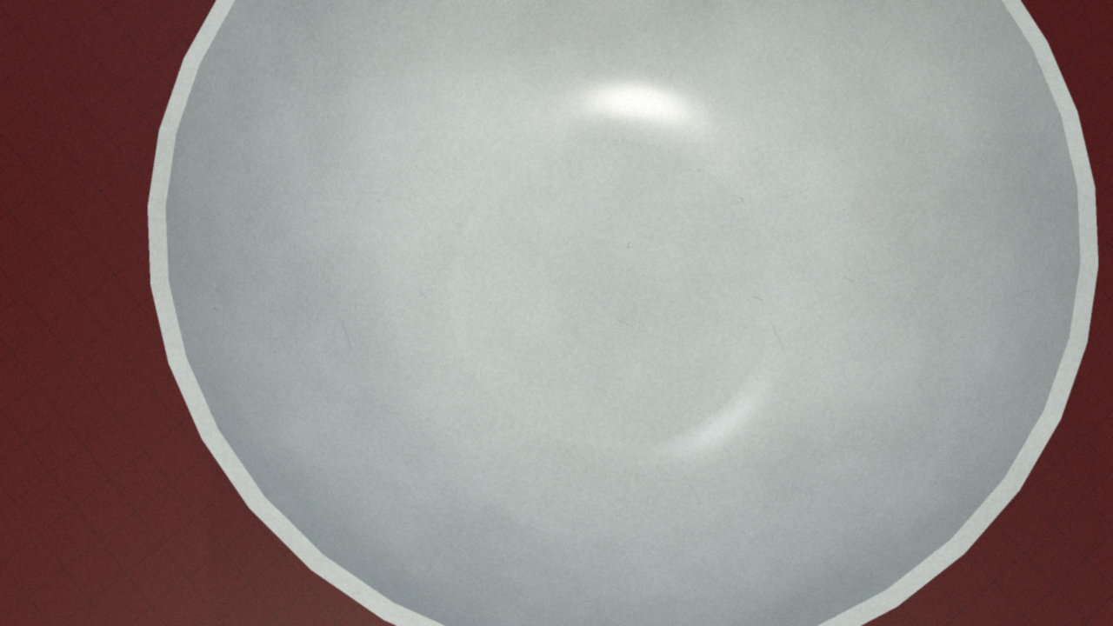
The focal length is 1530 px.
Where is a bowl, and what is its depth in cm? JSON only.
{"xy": [623, 295], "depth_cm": 30.7}
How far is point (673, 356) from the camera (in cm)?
30.3
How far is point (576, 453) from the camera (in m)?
0.297
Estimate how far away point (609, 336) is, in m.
0.304
